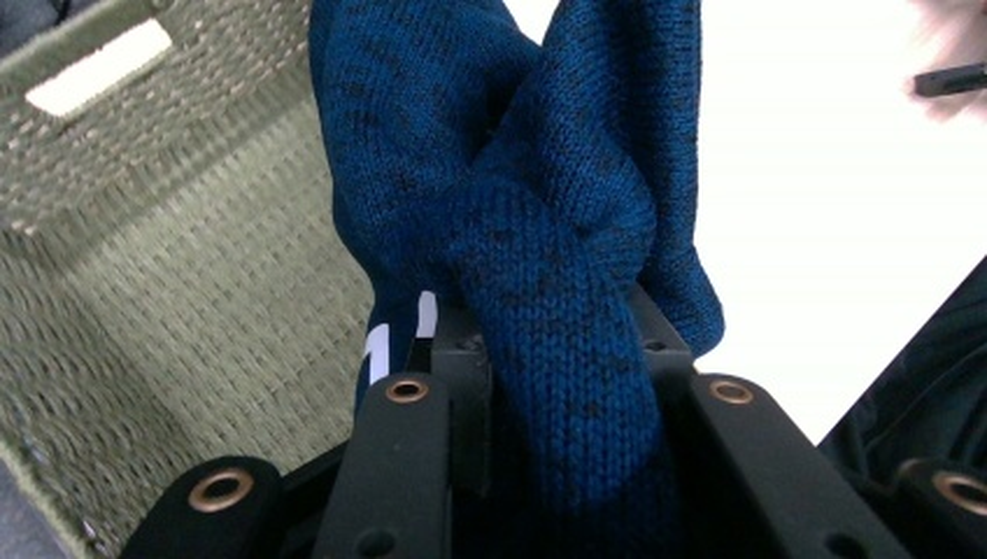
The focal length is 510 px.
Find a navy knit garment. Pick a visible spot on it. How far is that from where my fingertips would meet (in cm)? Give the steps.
Where the fingertips would meet: pixel (536, 313), depth ≈ 11.4 cm
Navy knit garment: pixel (513, 145), depth ≈ 11.0 cm
Ahead = object depth − fingertip depth = 11.0 − 11.4 = -0.4 cm
Right of the fingertips ≈ -0.5 cm
Down from the fingertips ≈ -3.7 cm
Straight-line distance = √(ahead² + right² + down²) = √((-0.4)² + (-0.5)² + (-3.7)²) = 3.8 cm
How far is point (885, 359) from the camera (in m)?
0.368
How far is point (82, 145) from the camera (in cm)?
32.0
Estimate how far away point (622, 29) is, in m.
0.095
